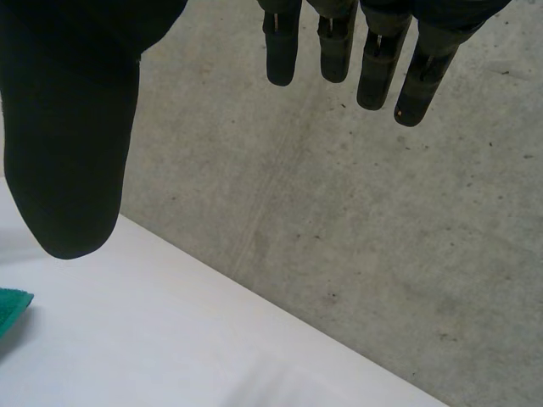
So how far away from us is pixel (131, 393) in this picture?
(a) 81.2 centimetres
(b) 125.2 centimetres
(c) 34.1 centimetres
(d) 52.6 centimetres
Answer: c
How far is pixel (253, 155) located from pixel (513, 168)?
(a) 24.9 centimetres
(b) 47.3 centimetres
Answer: b
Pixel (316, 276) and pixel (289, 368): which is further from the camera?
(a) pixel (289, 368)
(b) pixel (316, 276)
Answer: b
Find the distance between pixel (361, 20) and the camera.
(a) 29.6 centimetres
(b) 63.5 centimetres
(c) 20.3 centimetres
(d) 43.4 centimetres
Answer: b
